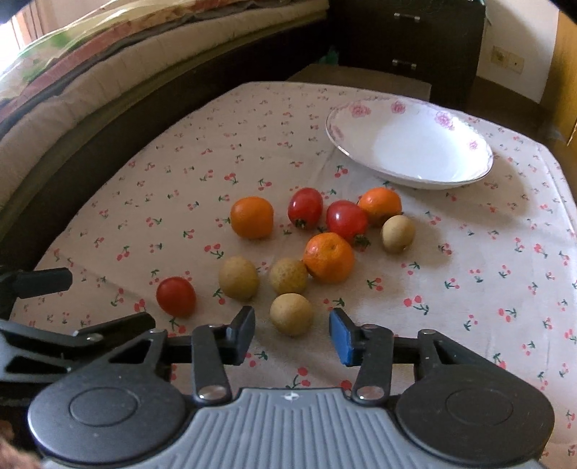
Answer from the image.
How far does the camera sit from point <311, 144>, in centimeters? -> Estimated at 29.3 centimeters.
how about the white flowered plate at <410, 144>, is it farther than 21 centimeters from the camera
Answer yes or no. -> Yes
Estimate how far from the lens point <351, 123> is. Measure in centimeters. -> About 28.5 centimeters.
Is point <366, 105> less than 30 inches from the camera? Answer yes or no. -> Yes
